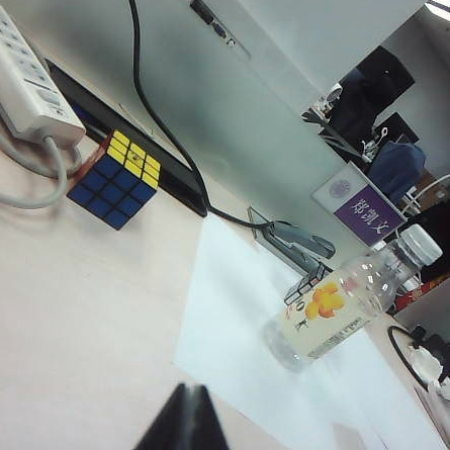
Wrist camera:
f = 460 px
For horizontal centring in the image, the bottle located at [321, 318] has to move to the left.
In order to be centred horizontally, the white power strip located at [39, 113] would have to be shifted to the right.
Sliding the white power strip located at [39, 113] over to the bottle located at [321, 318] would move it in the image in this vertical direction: down.
